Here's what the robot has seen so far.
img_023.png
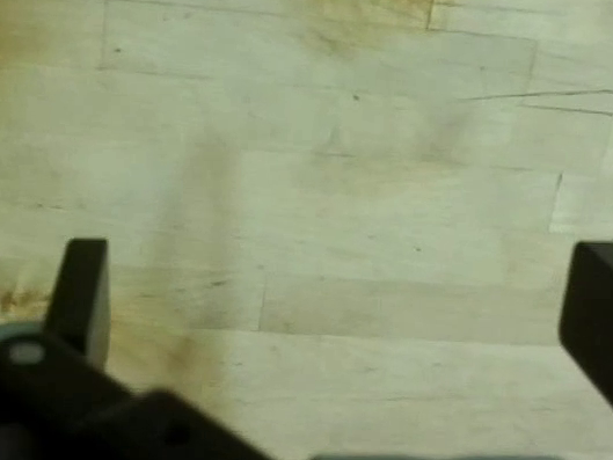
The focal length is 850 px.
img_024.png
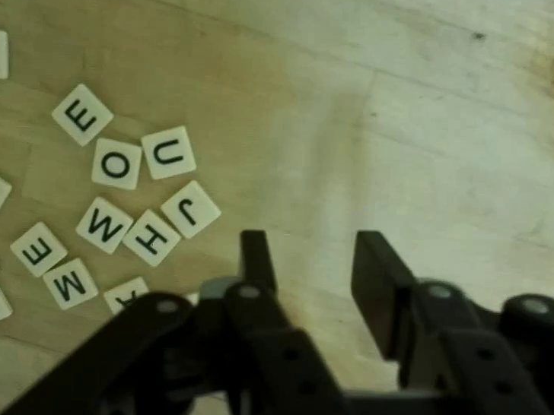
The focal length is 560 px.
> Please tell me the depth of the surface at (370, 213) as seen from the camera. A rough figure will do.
about 236 millimetres
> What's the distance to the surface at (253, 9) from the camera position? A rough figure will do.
about 216 millimetres
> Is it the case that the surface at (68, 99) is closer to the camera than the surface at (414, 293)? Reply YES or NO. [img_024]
NO
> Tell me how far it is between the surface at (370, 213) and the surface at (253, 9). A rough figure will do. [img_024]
about 94 millimetres
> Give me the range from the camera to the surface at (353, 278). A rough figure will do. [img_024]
about 180 millimetres
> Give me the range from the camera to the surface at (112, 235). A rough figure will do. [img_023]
about 295 millimetres
